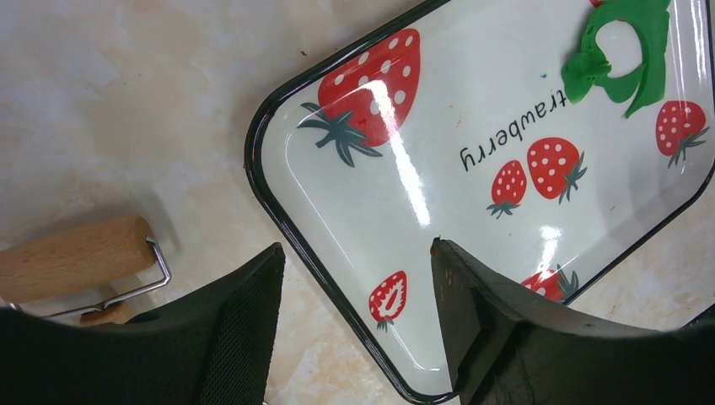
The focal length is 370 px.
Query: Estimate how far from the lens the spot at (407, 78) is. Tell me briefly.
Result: Along the camera's viewing axis, the spot at (407, 78) is 8 inches out.
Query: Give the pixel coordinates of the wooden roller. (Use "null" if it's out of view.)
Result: (77, 254)
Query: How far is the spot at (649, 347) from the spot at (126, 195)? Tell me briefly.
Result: The spot at (126, 195) lies at a distance from the spot at (649, 347) of about 8 inches.
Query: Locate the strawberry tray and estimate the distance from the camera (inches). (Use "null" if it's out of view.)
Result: (254, 161), 7 inches
